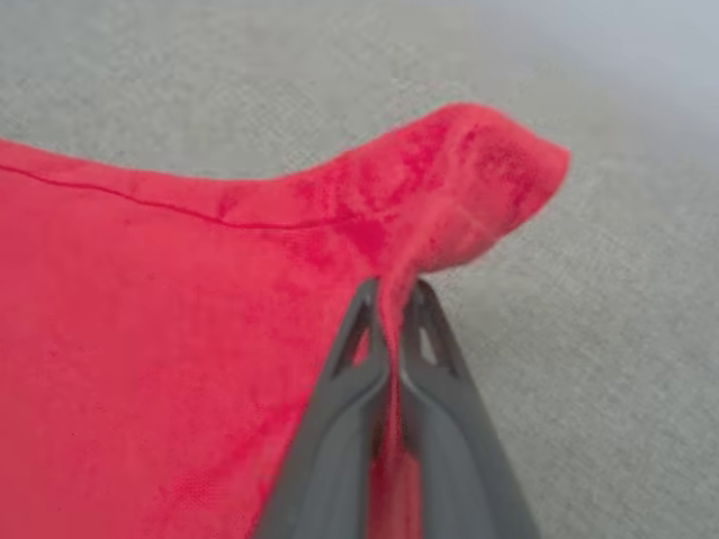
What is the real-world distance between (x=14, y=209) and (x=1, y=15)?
12.5 cm

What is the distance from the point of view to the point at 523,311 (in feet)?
0.722

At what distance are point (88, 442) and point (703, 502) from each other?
0.218 m

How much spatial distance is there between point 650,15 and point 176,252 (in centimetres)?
39.6

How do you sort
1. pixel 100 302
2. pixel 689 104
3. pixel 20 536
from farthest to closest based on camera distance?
pixel 689 104 > pixel 100 302 > pixel 20 536

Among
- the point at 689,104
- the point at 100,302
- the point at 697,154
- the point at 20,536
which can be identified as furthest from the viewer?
the point at 689,104

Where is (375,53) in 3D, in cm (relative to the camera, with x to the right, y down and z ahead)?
(0.9, -11.6, 29.1)

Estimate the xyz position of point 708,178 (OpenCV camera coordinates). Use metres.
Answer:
(0.180, -0.047, 0.272)

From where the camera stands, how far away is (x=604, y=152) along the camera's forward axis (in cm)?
27.2

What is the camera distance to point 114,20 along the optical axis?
0.940ft

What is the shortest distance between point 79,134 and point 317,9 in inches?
5.68

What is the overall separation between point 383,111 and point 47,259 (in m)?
0.161

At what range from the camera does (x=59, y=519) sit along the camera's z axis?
0.179 metres

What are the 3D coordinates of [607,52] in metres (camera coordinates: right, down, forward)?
(0.207, -0.182, 0.444)

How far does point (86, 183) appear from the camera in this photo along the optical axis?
0.238 m

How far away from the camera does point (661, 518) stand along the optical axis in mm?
186

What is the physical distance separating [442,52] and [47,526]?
0.906 ft

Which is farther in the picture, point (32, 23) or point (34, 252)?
point (32, 23)

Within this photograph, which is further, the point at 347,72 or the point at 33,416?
the point at 347,72

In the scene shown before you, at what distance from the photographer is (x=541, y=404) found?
20.2 centimetres

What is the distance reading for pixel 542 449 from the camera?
0.194 meters

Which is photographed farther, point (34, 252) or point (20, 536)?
point (34, 252)

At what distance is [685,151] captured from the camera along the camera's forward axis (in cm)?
28.0
